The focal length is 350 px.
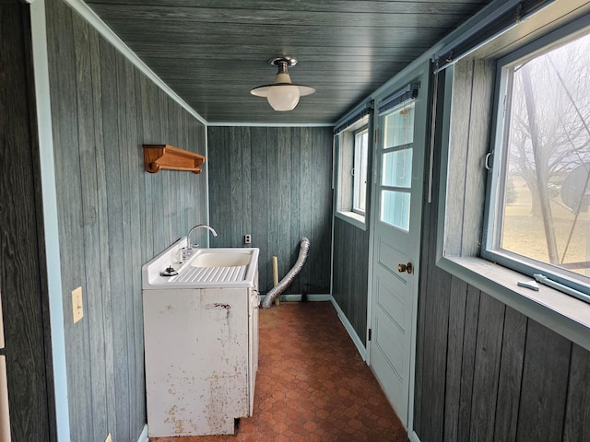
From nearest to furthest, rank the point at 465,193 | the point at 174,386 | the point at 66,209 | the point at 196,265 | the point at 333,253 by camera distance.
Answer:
1. the point at 66,209
2. the point at 465,193
3. the point at 174,386
4. the point at 196,265
5. the point at 333,253

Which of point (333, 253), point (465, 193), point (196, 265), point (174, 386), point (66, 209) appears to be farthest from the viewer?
point (333, 253)

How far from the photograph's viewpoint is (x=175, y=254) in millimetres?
2557

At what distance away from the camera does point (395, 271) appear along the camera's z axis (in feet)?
7.49

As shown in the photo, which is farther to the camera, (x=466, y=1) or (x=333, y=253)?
(x=333, y=253)

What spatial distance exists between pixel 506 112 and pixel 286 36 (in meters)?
1.01

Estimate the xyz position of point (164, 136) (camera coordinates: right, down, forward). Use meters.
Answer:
(-0.91, -0.59, 2.44)

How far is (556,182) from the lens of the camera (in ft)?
3.94

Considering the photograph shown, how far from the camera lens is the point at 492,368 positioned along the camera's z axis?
4.23 feet

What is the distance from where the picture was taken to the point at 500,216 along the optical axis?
153cm

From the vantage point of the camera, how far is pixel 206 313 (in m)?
2.02

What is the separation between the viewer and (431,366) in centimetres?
177

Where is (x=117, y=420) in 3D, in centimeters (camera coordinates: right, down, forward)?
(-84, 94, 166)

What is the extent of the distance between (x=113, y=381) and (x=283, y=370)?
142 cm

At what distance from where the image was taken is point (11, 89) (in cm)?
105

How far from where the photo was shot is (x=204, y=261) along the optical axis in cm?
289

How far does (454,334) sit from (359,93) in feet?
6.07

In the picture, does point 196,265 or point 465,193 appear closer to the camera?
point 465,193

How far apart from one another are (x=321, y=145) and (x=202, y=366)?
285cm

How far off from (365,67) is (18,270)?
1882 mm

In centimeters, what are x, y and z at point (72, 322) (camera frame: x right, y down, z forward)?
(-79, 36, 125)

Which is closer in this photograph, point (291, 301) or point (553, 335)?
point (553, 335)

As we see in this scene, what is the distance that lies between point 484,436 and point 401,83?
1841 mm
